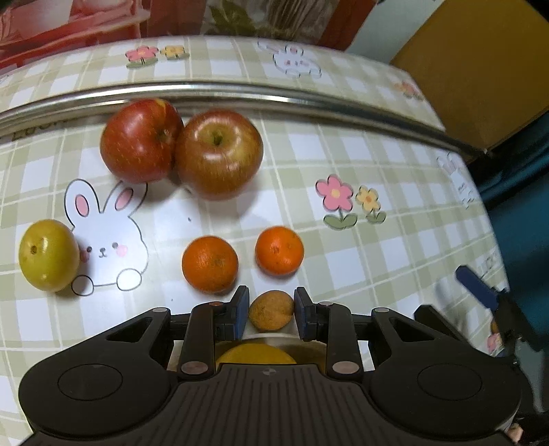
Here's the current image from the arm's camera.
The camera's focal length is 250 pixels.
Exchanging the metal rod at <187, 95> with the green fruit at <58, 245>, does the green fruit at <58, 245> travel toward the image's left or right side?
right

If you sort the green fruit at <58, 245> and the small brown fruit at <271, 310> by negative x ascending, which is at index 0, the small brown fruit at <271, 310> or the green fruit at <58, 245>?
the small brown fruit

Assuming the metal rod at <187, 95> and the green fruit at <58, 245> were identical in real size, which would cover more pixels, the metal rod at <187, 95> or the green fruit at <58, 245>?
the green fruit

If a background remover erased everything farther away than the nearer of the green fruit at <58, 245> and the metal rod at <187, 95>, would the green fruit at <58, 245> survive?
yes

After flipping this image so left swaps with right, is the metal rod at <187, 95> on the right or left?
right

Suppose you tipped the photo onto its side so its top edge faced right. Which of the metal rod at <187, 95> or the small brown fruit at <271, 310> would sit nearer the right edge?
the metal rod

